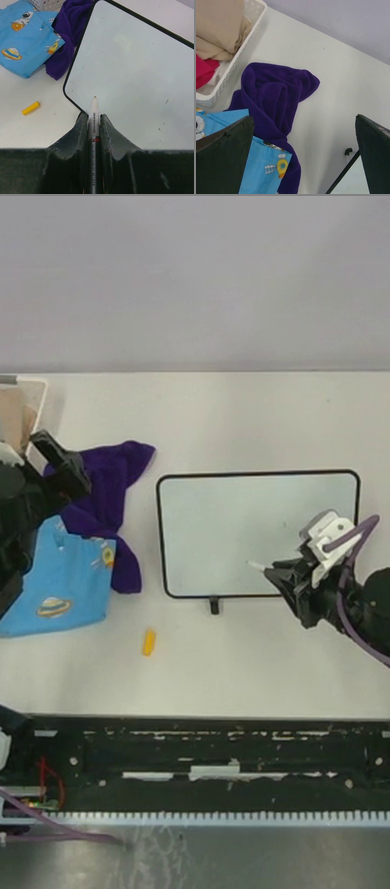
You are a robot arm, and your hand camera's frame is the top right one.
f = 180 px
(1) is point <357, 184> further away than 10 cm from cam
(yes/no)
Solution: Yes.
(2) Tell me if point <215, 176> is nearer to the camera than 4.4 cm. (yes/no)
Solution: No.
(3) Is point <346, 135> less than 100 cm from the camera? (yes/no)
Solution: Yes.
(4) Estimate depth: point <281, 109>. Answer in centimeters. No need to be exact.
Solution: 40
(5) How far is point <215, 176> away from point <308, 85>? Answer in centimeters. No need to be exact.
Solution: 40
